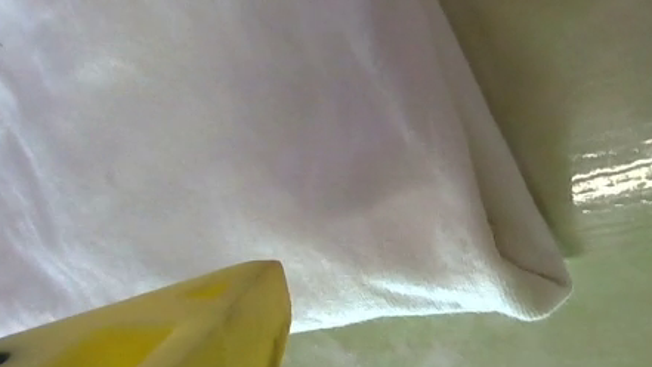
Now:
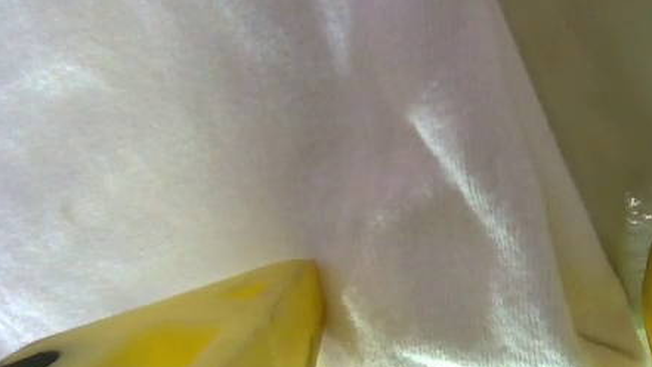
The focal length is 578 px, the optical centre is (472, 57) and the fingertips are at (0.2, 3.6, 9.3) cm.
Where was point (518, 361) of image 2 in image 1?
[456, 276]
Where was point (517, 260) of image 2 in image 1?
[448, 193]
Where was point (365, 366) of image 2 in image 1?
[341, 296]
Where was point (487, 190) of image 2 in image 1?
[423, 140]
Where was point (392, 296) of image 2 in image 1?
[357, 236]
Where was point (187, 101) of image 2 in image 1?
[201, 87]
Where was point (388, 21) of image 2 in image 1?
[345, 22]
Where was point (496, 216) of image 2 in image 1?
[430, 160]
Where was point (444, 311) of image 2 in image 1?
[398, 242]
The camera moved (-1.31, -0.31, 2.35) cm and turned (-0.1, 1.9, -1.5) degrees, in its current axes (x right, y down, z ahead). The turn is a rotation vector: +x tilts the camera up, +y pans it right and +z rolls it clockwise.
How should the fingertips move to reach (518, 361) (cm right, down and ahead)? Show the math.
Same point in image 1: (456, 276)
Lens distortion: small
Corrected for the turn = (456, 276) rotated by (0.1, -1.9, 1.5) degrees = (431, 274)
Parallax in x = 431 - 518 = -87 px
Pixels from centre = 431 - 472 = -41 px
Depth = (focal length * move right - pixels from centre * move ahead) / parallax = (578 * (-1.31) - (-41) * 2.35) / (-87) = (-757.18 - (-96.35)) / (-87) = -660.83 / (-87) = 7.6 cm
Right of the camera = (x - centre x) * depth / focal length = (518 - 472) * 7.6 / 578 = 0.6 cm
Down from the camera = (y - centre y) * depth / focal length = (361 - 57) * 7.6 / 578 = 4.0 cm
From the fingertips = (right, down, depth) - fingertips = (0.6, 4.0, 7.6) - (0.2, 3.6, 9.3) = (0.4, 0.4, -1.7) cm
If I closed now, would that point be between the fingertips? yes
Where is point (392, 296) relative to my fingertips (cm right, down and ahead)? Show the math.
Same point in image 1: (357, 236)
Lens distortion: small
Corrected for the turn = (357, 236) rotated by (0.1, -1.9, 1.5) degrees = (332, 233)
Parallax in y = 233 - 296 = -63 px
Pixels from centre = 233 - 57 = 176 px
Depth = (focal length * move down - pixels from centre * move ahead) / parallax = (578 * (-0.31) - 176 * 2.35) / (-63) = (-179.18 - 413.6) / (-63) = -592.78 / (-63) = 9.4 cm
Right of the camera = (x - centre x) * depth / focal length = (392 - 472) * 9.4 / 578 = -1.3 cm
Down from the camera = (y - centre y) * depth / focal length = (296 - 57) * 9.4 / 578 = 3.9 cm
From the fingertips = (right, down, depth) - fingertips = (-1.3, 3.9, 9.4) - (0.2, 3.6, 9.3) = (-1.5, 0.3, 0.1) cm
If I closed now, would that point be between the fingertips? yes
